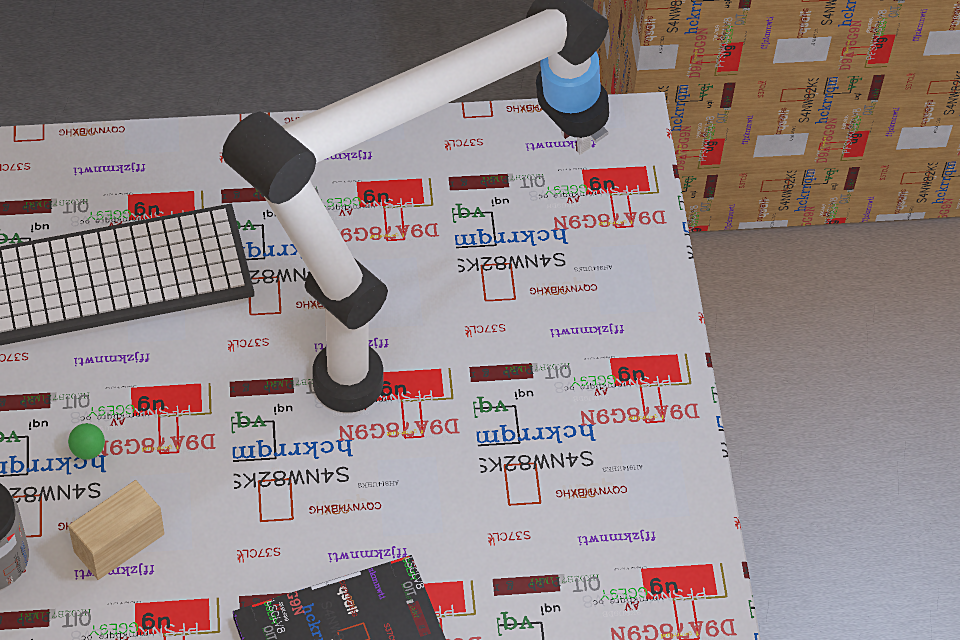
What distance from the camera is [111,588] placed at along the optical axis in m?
2.574

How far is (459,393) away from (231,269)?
1.004ft

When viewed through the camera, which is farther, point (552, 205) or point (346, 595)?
point (552, 205)

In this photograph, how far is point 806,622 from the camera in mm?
3636

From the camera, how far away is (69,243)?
2802 mm

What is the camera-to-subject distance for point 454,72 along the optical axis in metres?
2.412

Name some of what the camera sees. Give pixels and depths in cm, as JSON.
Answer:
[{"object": "block", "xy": [116, 529], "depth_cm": 254.4}]

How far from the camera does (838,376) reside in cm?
388.5

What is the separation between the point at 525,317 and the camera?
2.786 metres

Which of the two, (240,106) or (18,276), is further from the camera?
(240,106)

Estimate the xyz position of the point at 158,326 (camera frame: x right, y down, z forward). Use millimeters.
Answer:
(-368, 7, 2762)

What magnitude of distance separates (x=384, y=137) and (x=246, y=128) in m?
0.682

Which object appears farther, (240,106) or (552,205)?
(240,106)

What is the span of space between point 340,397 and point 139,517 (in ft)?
0.887

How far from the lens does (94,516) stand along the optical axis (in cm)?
255.2

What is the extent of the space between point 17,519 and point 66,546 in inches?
3.89

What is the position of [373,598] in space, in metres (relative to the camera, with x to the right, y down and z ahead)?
(-0.113, 0.295, 2.558)

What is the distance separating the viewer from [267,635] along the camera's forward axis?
2.529 metres
